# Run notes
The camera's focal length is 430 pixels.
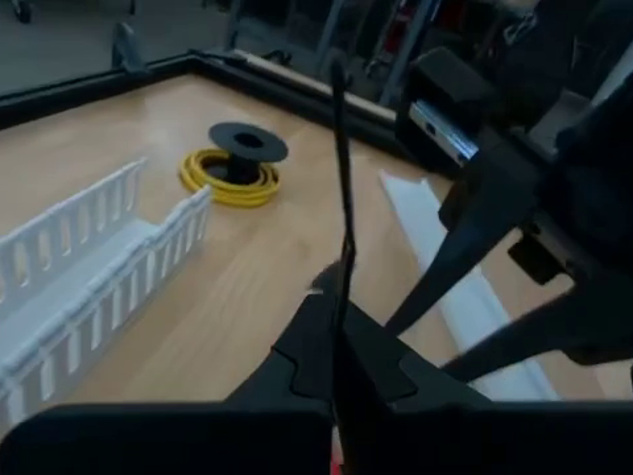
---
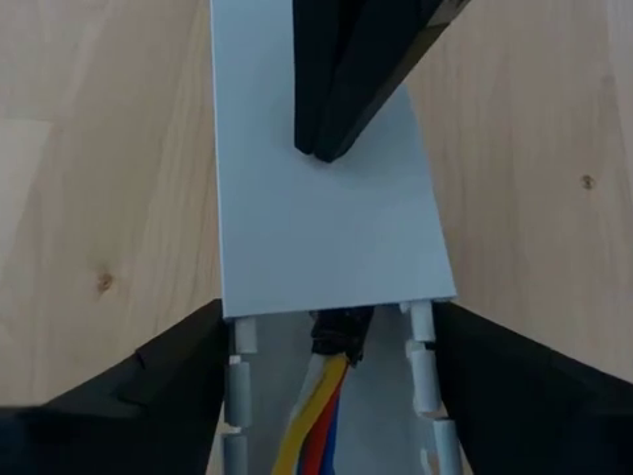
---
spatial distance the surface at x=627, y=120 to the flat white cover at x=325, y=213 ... 5.6 inches.
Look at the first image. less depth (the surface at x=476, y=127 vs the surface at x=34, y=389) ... The surface at x=34, y=389.
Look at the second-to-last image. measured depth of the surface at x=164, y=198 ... 12.4 inches.
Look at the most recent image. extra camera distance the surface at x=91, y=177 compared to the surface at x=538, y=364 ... 2.9 inches.
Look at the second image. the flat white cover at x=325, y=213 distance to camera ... 3.7 inches.
